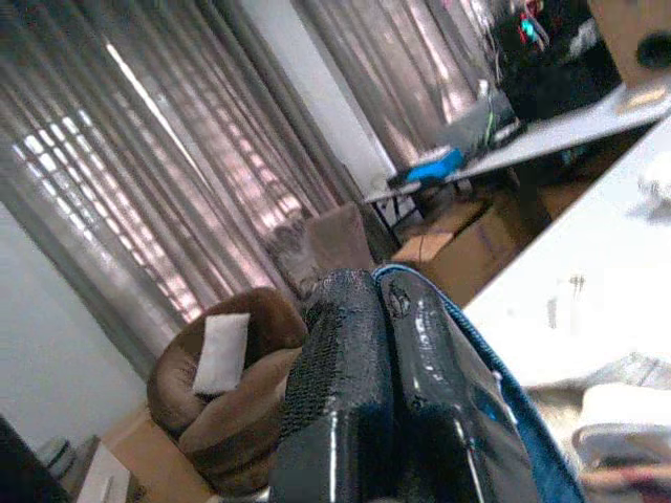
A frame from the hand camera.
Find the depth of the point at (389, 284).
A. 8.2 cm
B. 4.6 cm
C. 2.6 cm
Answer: A. 8.2 cm
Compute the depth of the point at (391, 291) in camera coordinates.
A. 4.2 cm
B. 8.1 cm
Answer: B. 8.1 cm
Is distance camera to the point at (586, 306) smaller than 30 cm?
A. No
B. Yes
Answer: A. No
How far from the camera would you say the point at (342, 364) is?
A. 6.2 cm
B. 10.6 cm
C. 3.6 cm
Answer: A. 6.2 cm
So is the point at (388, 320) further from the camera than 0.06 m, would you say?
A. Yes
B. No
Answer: A. Yes
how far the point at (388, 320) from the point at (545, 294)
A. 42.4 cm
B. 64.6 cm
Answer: B. 64.6 cm
